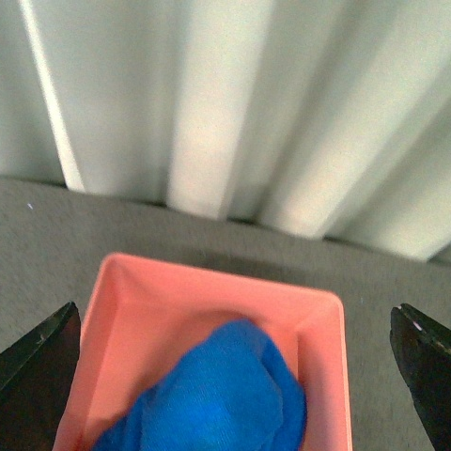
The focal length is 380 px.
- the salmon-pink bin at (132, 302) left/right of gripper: left
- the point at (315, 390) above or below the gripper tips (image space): below
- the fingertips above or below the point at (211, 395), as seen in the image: above
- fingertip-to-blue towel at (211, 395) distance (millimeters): 240
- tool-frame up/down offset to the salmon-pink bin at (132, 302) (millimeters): down: 224
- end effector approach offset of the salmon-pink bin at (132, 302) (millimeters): 263
